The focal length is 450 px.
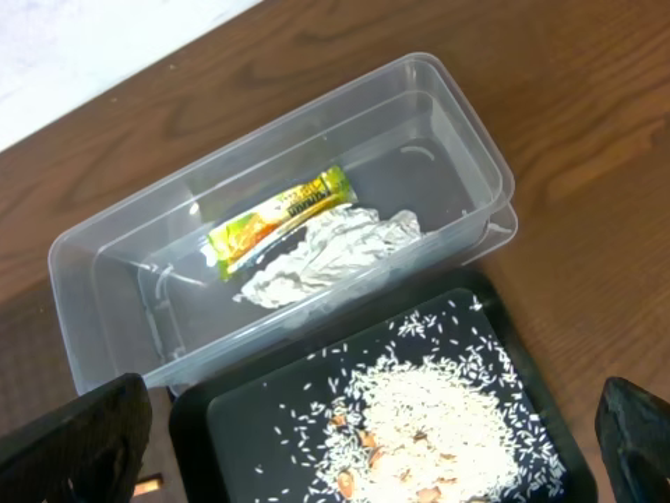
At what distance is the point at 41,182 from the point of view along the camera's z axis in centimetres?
50.3

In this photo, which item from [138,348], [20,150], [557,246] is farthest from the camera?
[20,150]

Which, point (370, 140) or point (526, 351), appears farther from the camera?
point (370, 140)

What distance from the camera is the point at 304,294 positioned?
1.243ft

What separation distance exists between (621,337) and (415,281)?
16.2 centimetres

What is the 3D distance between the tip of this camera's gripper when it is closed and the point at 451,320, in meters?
0.279

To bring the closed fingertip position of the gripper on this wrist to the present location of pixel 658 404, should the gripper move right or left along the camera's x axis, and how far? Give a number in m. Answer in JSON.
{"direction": "right", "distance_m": 0.050}

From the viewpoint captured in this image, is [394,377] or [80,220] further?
[80,220]

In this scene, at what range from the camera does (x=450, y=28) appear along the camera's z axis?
1.418ft

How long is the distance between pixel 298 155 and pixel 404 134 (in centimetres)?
9.5

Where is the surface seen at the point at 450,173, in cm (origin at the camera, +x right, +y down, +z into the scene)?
(10.0, -6.7, 38.5)

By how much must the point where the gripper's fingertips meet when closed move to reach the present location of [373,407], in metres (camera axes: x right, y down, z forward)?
(0.024, 0.088, 0.262)

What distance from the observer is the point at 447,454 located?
13.07 inches

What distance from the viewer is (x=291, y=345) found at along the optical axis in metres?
0.382

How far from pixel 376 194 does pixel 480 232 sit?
0.102 meters

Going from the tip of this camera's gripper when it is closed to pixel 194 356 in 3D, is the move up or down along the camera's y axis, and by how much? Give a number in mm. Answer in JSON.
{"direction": "down", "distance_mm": 39}

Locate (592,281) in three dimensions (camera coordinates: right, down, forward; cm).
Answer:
(20.3, 2.4, 34.1)

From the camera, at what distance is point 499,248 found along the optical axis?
1.197 ft

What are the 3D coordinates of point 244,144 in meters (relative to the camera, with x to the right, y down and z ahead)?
(-0.066, -0.079, 0.339)

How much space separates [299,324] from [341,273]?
0.177 feet

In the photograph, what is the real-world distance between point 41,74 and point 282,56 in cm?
24.1

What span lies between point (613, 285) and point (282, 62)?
0.373m

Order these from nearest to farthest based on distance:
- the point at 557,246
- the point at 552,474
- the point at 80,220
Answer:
1. the point at 552,474
2. the point at 557,246
3. the point at 80,220

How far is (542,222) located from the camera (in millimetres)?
362

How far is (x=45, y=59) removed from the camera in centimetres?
45.8

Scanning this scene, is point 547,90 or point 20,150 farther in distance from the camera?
point 20,150

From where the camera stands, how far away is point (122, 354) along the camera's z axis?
35.7 centimetres
